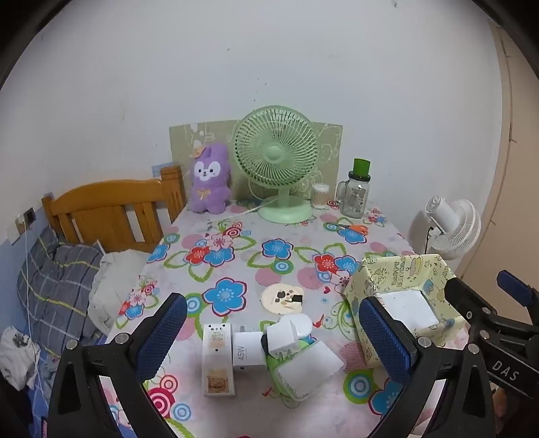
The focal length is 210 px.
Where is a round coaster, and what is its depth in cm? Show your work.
Pixel: (281, 298)
Edge pixels: (261, 295), (302, 302)
Apparent size = √((302 - 261)² + (302 - 295)²) = 42 px
Physical size ≈ 7.4 cm
Distance = focal length × physical size / apparent size = 210 × 7.4 / 42 = 37.0 cm
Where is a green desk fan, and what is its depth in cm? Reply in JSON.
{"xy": [276, 142], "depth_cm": 43.9}
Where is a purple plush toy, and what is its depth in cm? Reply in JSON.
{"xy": [210, 170], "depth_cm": 60.2}
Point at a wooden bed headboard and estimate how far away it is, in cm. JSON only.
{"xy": [96, 206], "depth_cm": 66.4}
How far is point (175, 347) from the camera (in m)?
0.272
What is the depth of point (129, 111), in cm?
51.9
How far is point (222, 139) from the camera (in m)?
0.626
